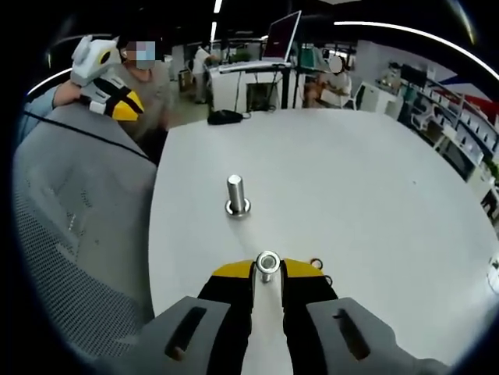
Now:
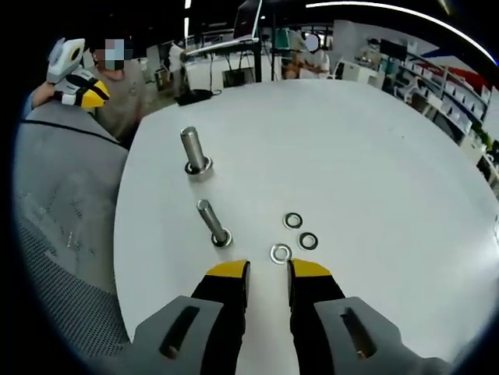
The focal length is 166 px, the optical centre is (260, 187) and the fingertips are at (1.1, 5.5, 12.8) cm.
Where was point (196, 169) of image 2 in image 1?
[236, 211]
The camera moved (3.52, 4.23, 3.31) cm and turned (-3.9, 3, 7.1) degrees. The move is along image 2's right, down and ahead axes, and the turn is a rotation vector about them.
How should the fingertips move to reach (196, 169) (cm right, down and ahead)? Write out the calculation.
Match in image 1: (236, 211)
Lens distortion: too large to triangulate
Estimated depth ~ 19.1 cm
Right of the camera ~ -7.8 cm
Down from the camera ~ -2.2 cm
Offset = (right, down, depth) - fingertips = (-7.8, -2.2, 19.1) - (1.1, 5.5, 12.8) = (-8.9, -7.7, 6.3) cm
If I closed now, would that point be between the fingertips? no
